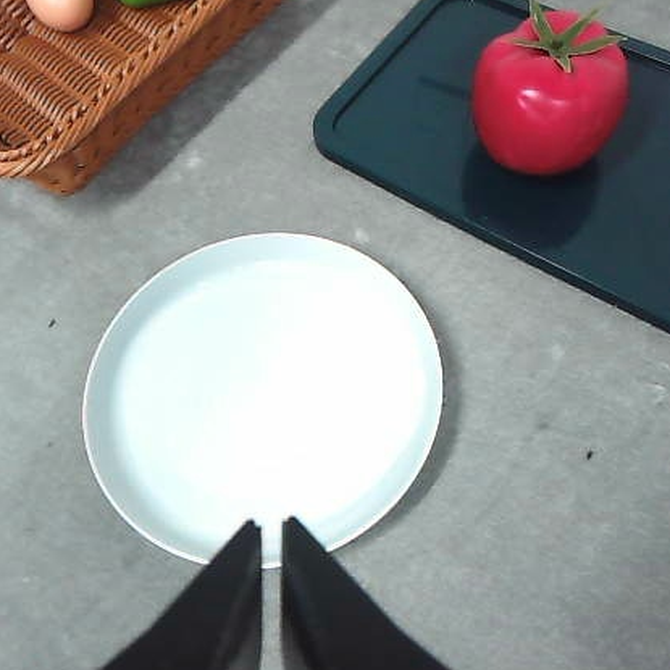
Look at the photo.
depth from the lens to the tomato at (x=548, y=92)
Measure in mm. 356 mm.
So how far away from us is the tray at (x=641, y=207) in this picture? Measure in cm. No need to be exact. 39 cm.
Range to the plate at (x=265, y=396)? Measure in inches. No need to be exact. 15 in.
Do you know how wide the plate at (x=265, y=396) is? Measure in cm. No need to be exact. 18 cm.
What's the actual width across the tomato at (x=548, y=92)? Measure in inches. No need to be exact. 3 in.
